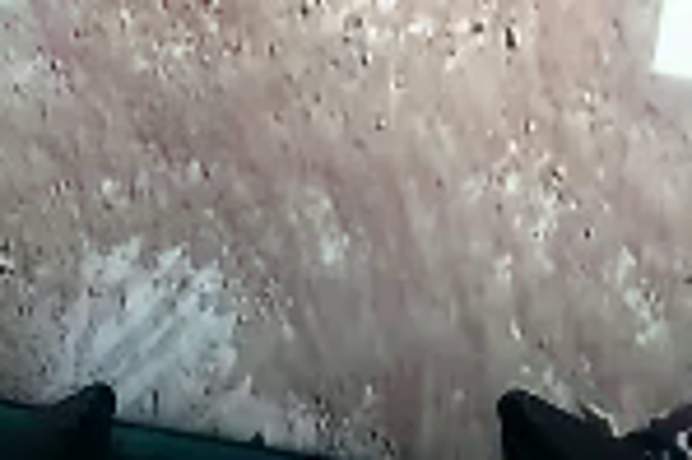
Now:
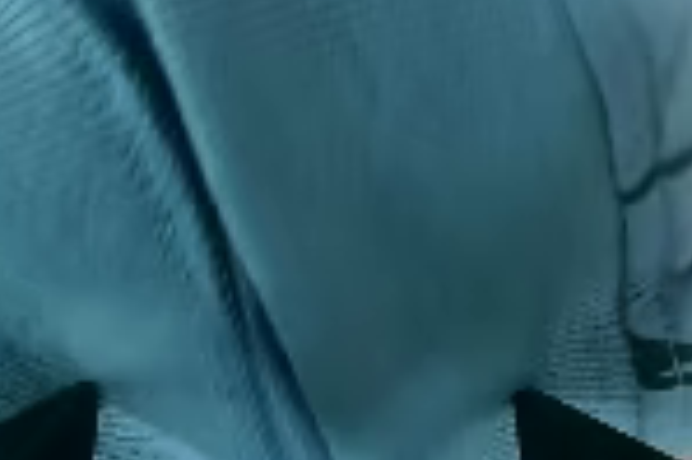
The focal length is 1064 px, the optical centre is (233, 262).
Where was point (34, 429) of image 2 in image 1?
on the gripper
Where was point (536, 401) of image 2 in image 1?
on the gripper
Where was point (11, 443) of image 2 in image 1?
on the gripper
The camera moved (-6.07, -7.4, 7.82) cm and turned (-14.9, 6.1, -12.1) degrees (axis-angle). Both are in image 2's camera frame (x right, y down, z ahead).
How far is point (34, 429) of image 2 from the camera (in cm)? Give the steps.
Match in image 1: it moves with the camera, so can't triangulate
Depth ≈ 14.4 cm
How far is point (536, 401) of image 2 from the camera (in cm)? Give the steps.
Match in image 1: it moves with the camera, so can't triangulate
Depth ≈ 15.8 cm
